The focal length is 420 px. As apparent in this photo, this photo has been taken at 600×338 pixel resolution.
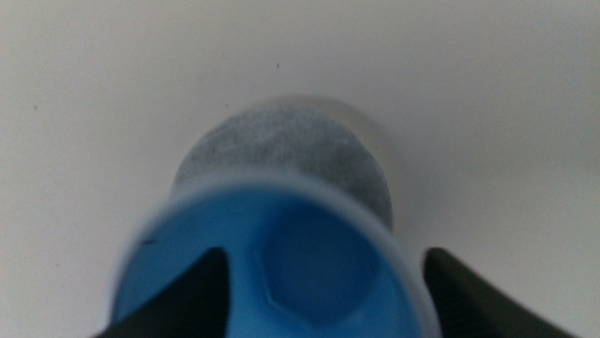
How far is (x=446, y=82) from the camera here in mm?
174

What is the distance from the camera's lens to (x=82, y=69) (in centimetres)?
18.4

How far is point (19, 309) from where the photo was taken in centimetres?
17.8

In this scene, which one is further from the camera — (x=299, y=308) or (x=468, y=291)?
(x=299, y=308)

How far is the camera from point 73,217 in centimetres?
17.9

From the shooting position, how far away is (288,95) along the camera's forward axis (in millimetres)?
177

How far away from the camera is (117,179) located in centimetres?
17.9

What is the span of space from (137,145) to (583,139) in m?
0.18

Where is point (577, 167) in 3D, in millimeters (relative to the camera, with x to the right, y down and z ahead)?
(113, -1, 169)

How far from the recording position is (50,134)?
0.18 metres

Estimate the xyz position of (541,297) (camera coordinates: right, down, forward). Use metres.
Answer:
(0.096, 0.049, 0.166)

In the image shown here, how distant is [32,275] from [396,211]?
15.4 centimetres

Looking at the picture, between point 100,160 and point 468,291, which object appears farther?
point 100,160

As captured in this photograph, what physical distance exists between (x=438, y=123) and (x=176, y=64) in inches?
4.42

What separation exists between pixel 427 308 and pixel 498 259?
0.244 feet

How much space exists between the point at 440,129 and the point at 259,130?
0.07m

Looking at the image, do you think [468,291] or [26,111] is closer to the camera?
[468,291]

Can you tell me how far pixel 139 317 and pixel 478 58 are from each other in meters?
0.16

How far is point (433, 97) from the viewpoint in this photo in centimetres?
17.4

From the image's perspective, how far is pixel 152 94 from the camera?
181 mm

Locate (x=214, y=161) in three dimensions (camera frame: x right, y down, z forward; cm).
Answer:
(-3.3, -0.4, 17.3)
